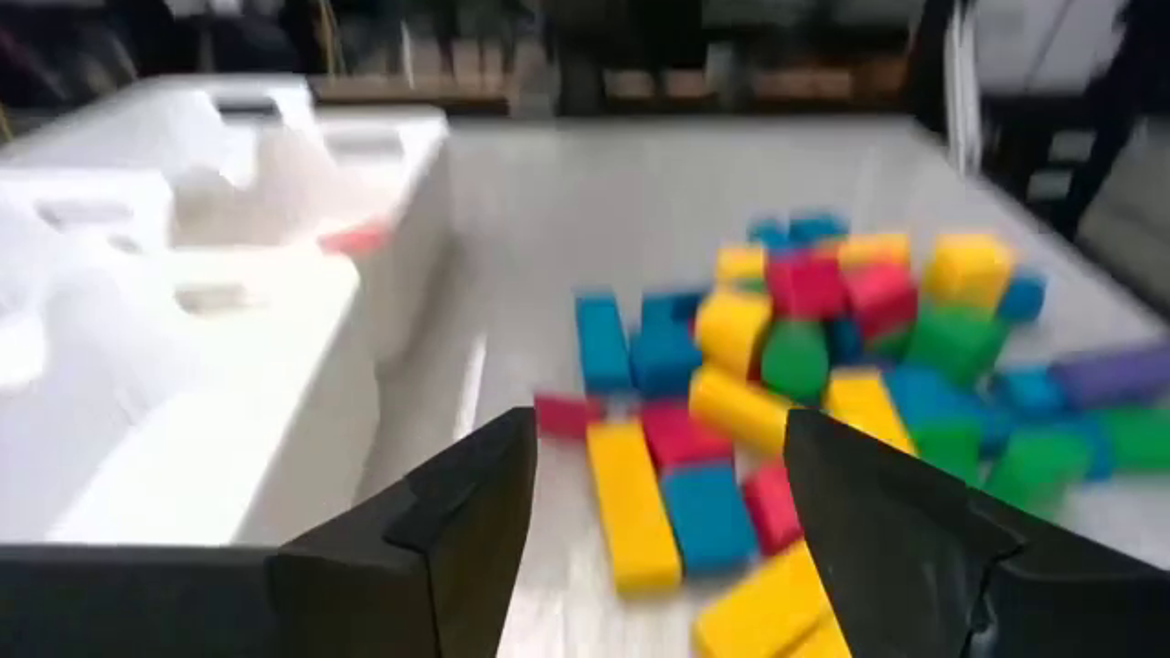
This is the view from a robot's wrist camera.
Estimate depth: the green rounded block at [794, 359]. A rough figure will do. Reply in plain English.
The depth is 28 centimeters.
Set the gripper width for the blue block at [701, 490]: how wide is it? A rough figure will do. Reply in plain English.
Best guess: 3 centimeters.
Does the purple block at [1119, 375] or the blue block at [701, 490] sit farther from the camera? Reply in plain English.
I'd go with the purple block.
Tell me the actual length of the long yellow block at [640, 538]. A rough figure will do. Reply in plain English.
8 centimeters, roughly.
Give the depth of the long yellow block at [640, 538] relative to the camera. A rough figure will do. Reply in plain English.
23 centimeters from the camera.
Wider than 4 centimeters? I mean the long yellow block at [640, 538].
no
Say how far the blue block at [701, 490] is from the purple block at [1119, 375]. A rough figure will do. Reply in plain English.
It's about 22 centimeters.
